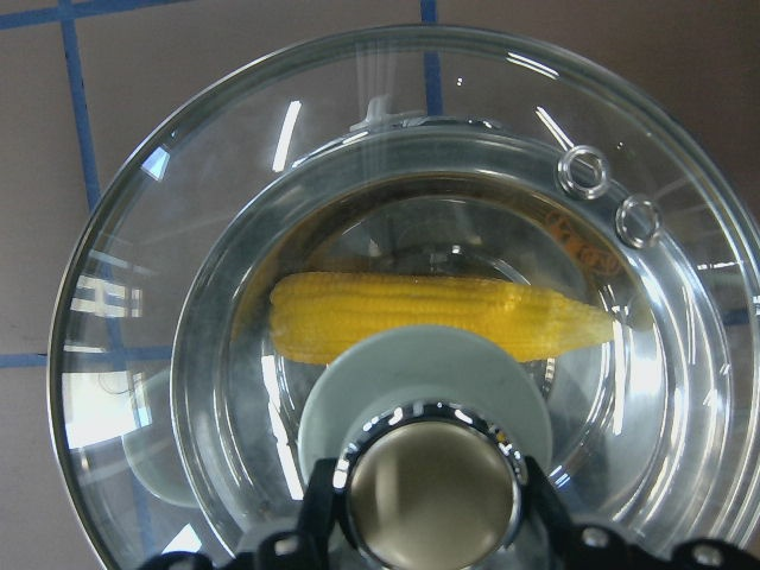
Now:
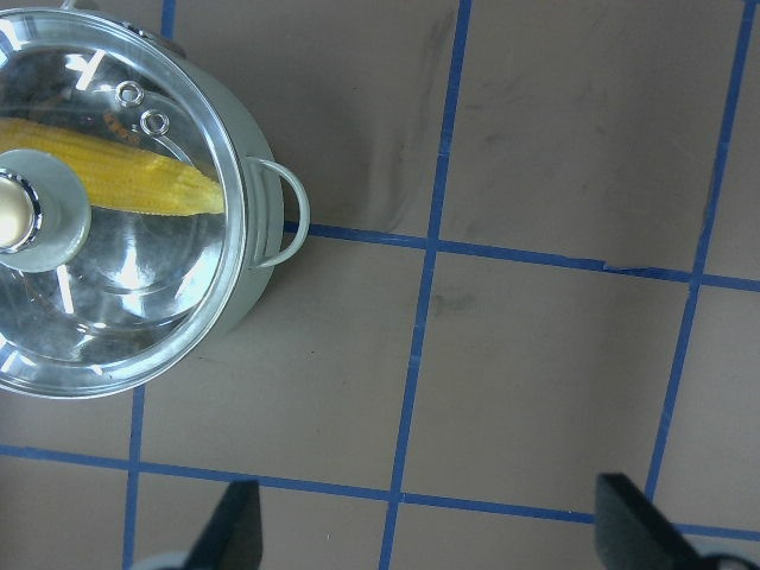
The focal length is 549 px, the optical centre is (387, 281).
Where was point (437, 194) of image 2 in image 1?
out of view
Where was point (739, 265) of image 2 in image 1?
out of view
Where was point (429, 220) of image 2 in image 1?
out of view
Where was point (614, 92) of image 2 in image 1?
out of view
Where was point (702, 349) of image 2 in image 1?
out of view
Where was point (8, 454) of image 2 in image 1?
out of view
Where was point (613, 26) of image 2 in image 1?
out of view
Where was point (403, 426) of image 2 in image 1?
out of view
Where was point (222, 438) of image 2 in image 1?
out of view
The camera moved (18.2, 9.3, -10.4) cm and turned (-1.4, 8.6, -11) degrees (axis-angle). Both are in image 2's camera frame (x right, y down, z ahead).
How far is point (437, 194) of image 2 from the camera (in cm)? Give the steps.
Same point in image 1: out of view, so can't triangulate
Estimated depth ≈ 47.6 cm
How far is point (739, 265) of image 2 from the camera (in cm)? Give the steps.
Same point in image 1: out of view, so can't triangulate
Estimated depth ≈ 48.8 cm
